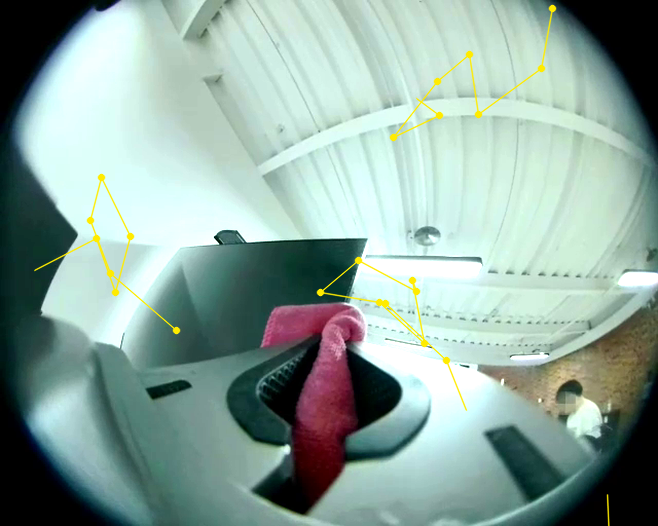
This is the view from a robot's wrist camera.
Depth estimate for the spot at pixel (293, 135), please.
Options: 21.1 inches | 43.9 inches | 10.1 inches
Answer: 43.9 inches
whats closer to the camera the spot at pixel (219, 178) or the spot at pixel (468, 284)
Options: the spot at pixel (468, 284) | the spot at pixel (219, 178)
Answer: the spot at pixel (219, 178)
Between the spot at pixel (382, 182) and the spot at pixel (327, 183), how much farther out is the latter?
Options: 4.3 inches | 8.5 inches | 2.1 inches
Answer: 8.5 inches
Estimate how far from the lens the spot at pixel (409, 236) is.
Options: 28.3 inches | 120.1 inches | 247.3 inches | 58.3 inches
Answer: 58.3 inches
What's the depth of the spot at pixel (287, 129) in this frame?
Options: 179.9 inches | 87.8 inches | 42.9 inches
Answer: 42.9 inches
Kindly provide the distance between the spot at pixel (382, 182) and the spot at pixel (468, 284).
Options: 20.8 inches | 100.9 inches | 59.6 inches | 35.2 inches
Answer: 59.6 inches
